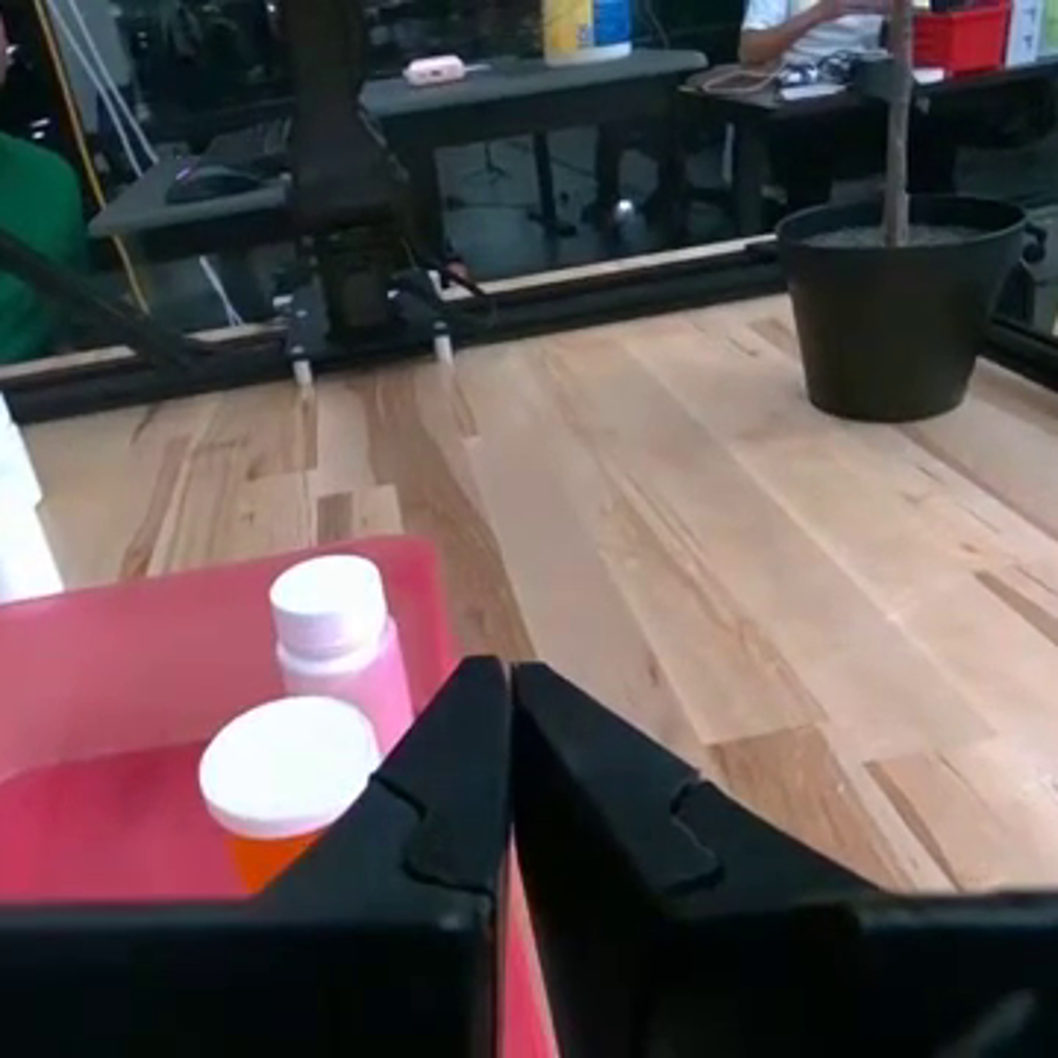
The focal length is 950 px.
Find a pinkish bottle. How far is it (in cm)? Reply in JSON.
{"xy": [336, 633], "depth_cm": 30.2}
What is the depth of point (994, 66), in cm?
253.7
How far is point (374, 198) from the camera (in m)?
0.66
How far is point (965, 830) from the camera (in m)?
0.27
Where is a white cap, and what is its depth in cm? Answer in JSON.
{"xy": [289, 762], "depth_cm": 24.0}
